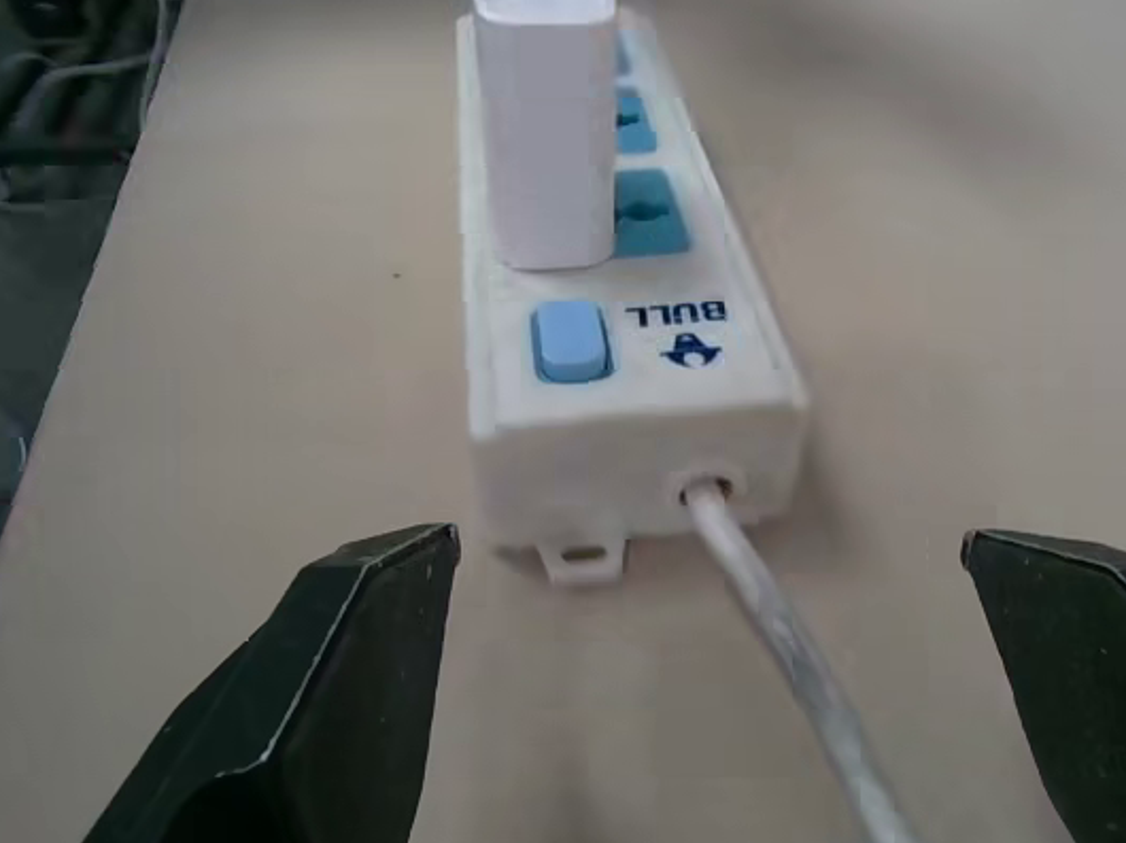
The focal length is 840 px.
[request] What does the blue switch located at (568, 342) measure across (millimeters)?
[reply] Just about 13 mm.
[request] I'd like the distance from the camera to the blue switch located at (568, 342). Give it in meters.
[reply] Its depth is about 0.144 m.
